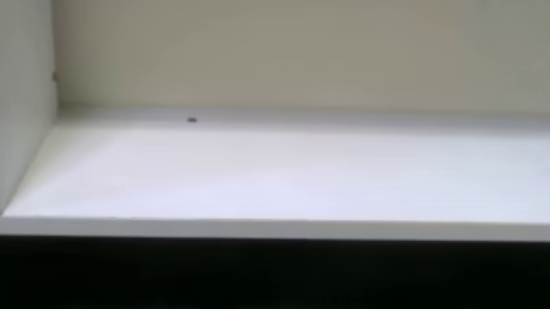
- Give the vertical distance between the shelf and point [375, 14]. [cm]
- Around 8.0 cm.
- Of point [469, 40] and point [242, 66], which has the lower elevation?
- Point [242, 66].
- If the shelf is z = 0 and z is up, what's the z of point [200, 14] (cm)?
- Around 7.6 cm.
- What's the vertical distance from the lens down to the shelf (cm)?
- Around 16.2 cm.
